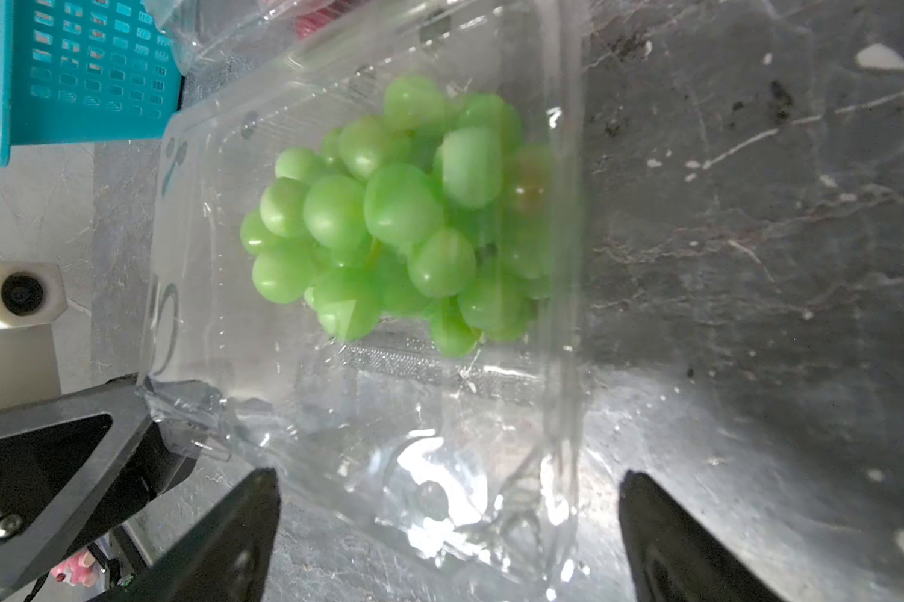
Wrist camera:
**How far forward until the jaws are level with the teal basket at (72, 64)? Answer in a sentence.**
For the fingertips to be even with the teal basket at (72, 64), the arm must advance 233 millimeters.

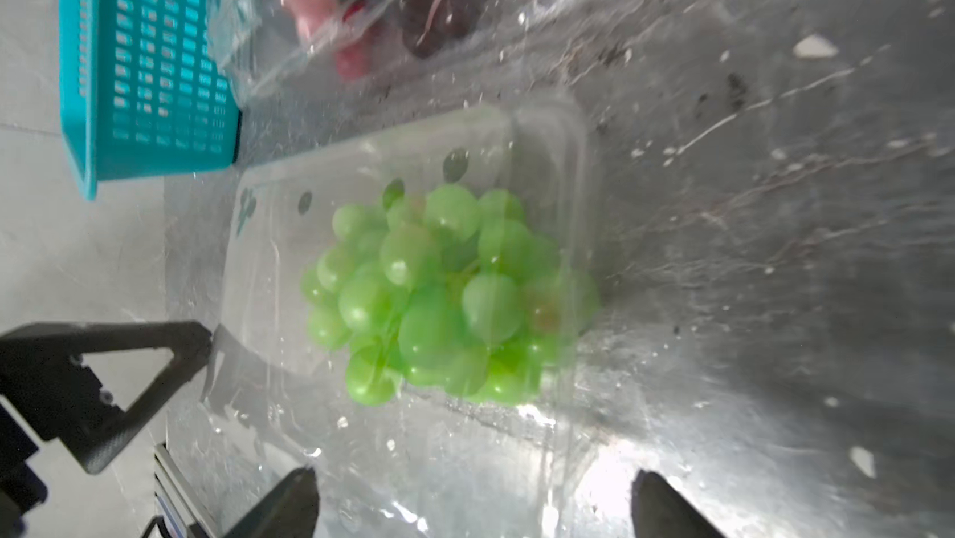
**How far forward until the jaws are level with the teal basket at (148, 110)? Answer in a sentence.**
For the fingertips to be even with the teal basket at (148, 110), the arm must advance 253 millimeters.

